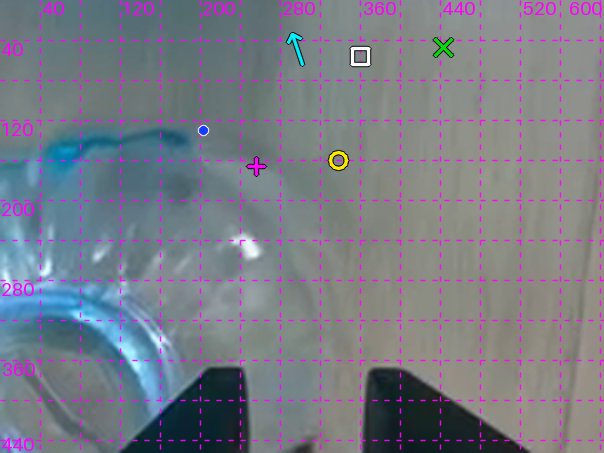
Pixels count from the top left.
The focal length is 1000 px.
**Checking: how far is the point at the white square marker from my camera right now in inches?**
6.7 inches

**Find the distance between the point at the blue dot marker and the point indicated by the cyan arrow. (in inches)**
0.9 inches

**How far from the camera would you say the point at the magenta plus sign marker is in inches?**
6.8 inches

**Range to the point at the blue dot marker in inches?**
6.8 inches

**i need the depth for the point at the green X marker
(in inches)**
6.7 inches

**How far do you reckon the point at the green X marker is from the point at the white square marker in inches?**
0.5 inches

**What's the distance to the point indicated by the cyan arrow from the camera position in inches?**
6.8 inches

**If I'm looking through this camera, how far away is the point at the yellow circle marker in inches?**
6.8 inches

